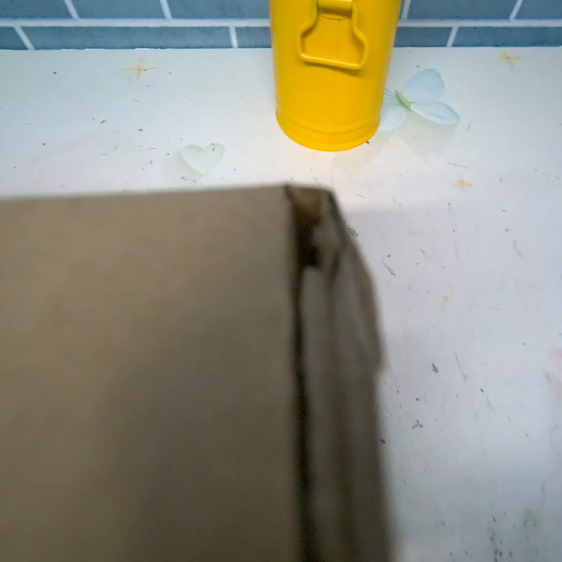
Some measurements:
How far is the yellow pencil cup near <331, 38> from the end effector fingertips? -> Around 0.222 m.
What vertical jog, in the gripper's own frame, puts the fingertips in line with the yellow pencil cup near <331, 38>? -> Up 0.132 m.
